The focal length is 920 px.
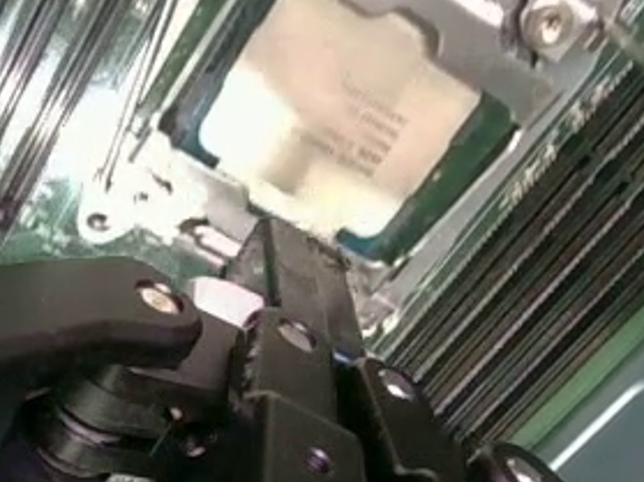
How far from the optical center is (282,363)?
0.390 ft

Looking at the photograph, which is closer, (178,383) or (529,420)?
(178,383)

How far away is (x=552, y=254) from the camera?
0.671ft

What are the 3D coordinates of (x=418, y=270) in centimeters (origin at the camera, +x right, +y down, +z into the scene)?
(2.1, 0.7, 20.4)

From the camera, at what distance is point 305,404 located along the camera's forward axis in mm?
110

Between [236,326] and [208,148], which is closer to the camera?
[236,326]

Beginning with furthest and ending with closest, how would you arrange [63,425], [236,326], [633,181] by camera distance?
[633,181] → [236,326] → [63,425]

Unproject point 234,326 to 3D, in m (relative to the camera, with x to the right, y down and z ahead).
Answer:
(-0.013, 0.012, 0.131)

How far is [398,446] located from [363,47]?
0.089 m

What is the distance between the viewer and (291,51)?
0.575 feet

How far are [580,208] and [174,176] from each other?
8.6 cm

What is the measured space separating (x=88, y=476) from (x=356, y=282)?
102mm

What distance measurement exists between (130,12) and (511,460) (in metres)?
0.109

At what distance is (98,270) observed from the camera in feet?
0.370

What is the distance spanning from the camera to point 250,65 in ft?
0.577

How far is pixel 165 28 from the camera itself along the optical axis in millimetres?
177

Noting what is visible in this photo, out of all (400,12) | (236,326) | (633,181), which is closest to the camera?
(236,326)

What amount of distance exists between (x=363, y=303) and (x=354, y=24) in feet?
0.204

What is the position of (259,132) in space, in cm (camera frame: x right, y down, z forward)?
(-1.3, -2.1, 18.2)

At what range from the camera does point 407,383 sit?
133mm

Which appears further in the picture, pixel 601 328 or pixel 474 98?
pixel 601 328

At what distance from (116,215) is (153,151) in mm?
19

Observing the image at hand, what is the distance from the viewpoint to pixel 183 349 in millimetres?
114
